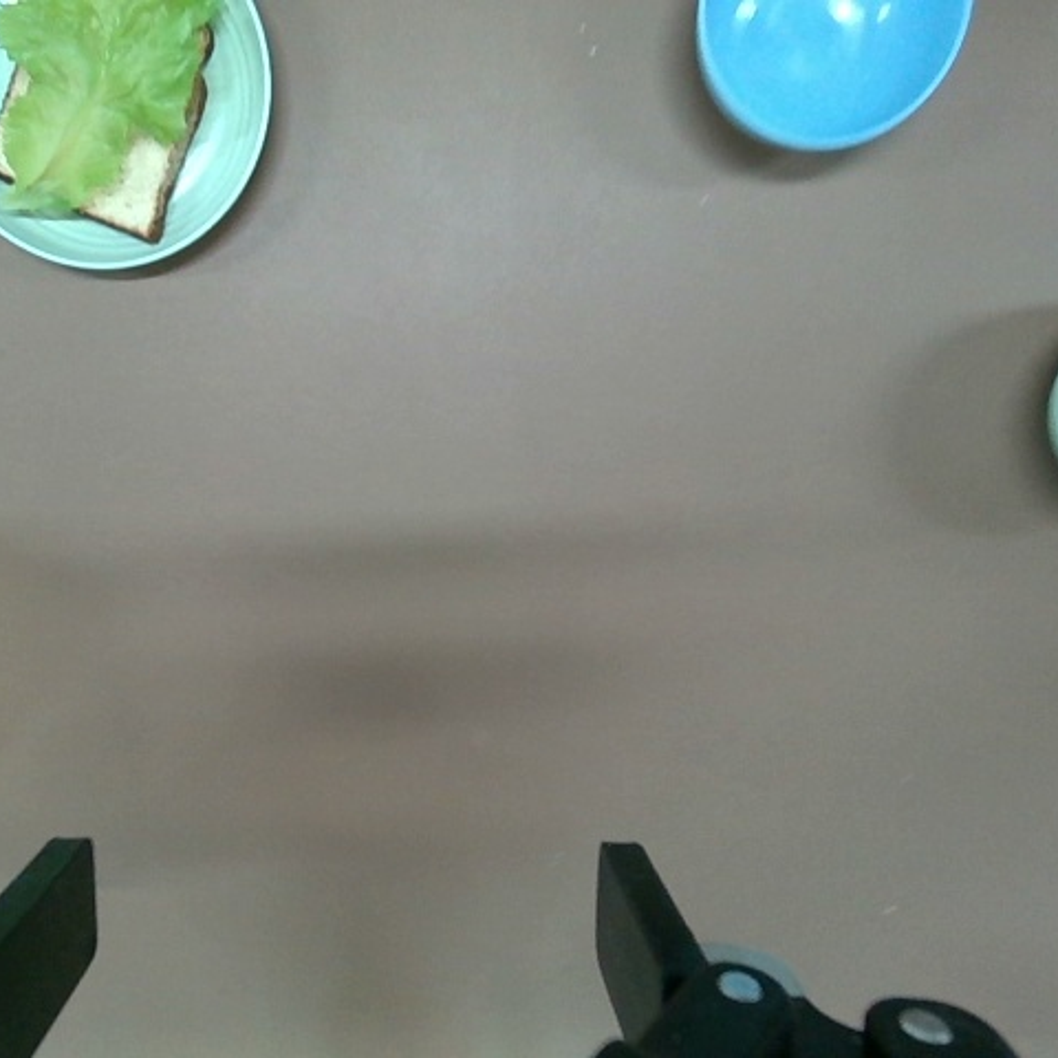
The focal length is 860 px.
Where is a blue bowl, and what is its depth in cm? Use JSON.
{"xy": [810, 76], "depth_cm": 46.8}
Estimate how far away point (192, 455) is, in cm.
53.5
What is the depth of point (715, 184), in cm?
48.9
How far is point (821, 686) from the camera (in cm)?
55.0
